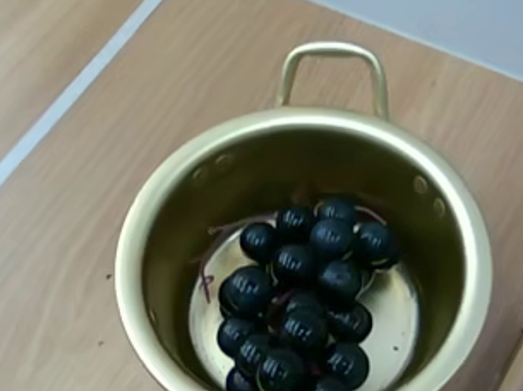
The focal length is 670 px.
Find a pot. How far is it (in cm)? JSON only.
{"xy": [235, 172], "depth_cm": 34.5}
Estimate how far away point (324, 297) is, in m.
0.305
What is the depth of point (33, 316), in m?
0.374
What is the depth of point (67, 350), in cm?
36.3
